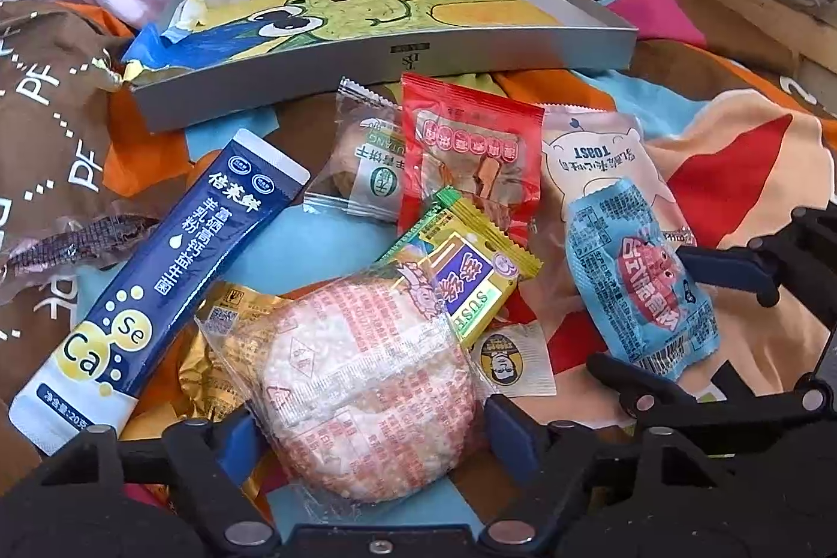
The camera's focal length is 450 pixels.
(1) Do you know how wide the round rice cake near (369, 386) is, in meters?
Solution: Approximately 0.068 m.
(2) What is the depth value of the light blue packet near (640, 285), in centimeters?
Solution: Approximately 16.9 cm.
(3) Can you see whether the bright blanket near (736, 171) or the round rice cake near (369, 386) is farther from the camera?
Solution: The bright blanket.
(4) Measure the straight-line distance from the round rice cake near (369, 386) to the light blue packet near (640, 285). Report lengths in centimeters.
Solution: Approximately 12.4 cm.
